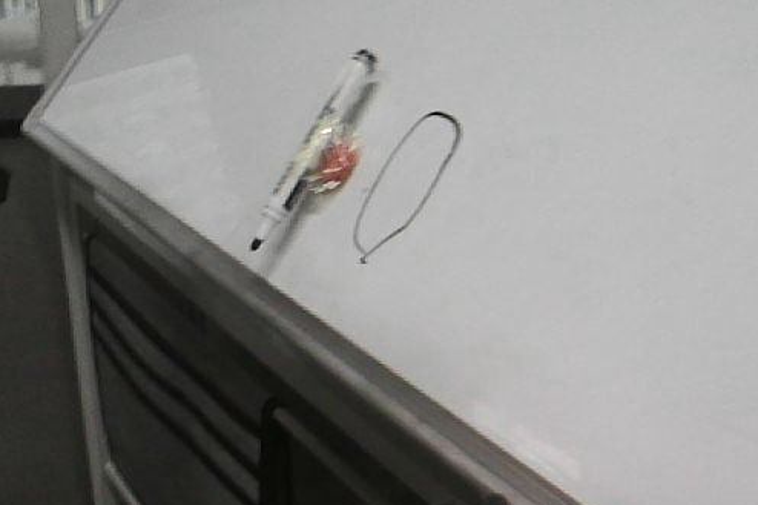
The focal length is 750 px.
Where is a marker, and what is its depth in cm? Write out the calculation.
Position in the image: (296, 181)
Endpoints: (256, 249), (372, 52)
Apparent size = sqrt((372 - 256)^2 + (249 - 52)^2) = 229 px
Real size ≈ 13.9 cm
Distance = focal length * real size / apparent size = 750 * 13.9 / 229 = 45.5 cm
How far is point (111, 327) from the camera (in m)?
0.808
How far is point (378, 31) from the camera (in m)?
0.498
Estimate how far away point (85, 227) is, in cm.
81.5
